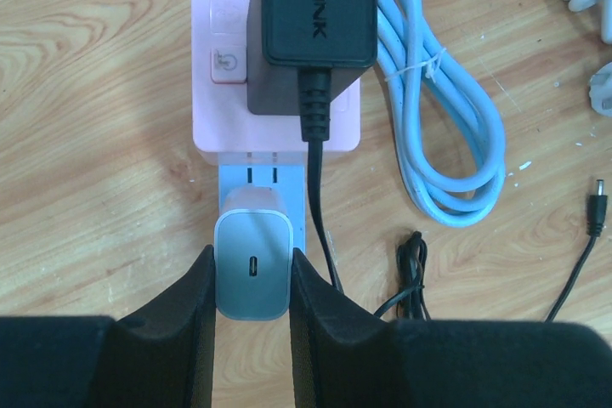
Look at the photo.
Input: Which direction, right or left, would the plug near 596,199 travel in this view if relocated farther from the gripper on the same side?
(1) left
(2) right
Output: 2
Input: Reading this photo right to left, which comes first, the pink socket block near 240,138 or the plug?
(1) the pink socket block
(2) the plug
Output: 2
